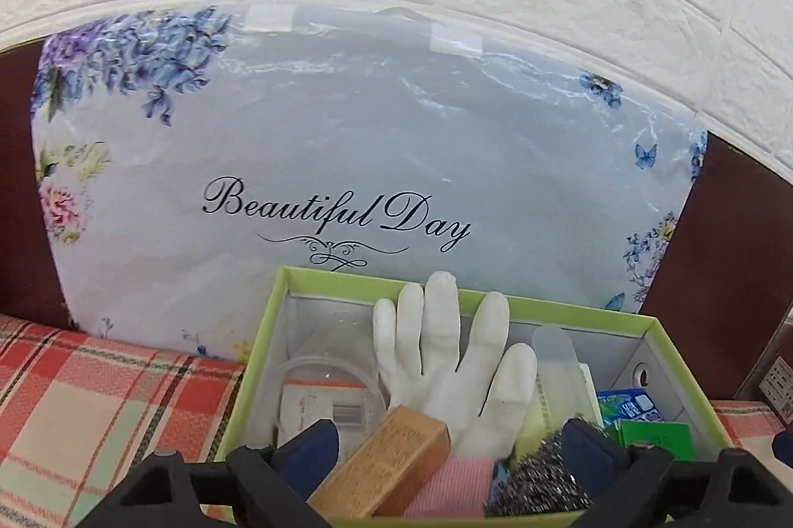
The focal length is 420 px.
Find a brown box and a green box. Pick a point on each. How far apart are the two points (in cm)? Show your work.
Brown box: pixel (380, 479), depth ≈ 18.9 cm
Green box: pixel (614, 343), depth ≈ 31.3 cm
Difference in the image plane ≈ 17.2 cm
Depth difference = 31.3 − 18.9 = 12.4 cm
Straight-line distance = √(difference in the image plane² + depth difference²) = √(17.2² + 12.4²) = 21.2 cm
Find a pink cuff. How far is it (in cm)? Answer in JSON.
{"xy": [456, 492], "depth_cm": 20.0}
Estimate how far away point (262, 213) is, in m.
0.240
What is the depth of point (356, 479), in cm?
19.1
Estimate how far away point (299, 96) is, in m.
0.203
